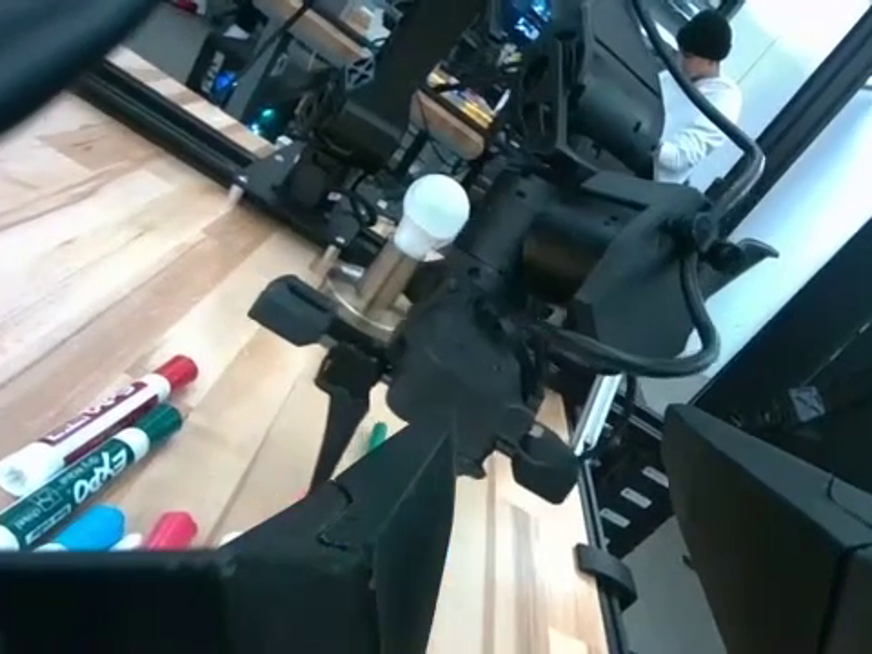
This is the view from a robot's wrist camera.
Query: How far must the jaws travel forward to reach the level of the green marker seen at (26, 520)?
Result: approximately 3.8 inches
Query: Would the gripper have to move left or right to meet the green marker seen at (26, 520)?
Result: left
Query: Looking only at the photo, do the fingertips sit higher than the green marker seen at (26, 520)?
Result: yes
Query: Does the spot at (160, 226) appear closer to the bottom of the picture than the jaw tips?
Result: no
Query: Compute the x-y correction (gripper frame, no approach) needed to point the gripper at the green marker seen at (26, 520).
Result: 8.1 inches left, 3.7 inches down
